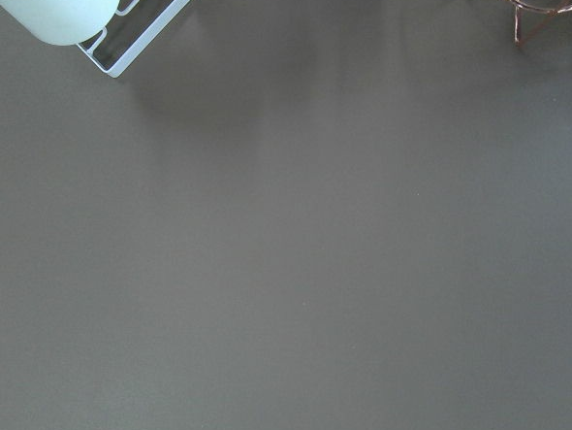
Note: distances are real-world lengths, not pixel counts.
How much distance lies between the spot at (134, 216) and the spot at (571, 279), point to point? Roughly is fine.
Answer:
35 centimeters
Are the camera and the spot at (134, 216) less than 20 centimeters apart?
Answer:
Nope
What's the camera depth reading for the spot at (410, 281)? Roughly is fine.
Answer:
35 centimeters
